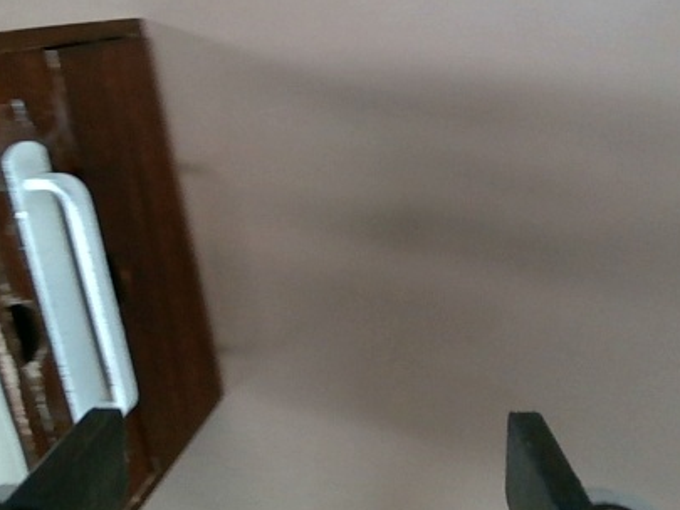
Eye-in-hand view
The side-to-side move that centers the gripper on the handle is 17.1 centimeters to the left.
Along the tool axis, the handle sits beyond the tool tip by 24.2 centimeters.
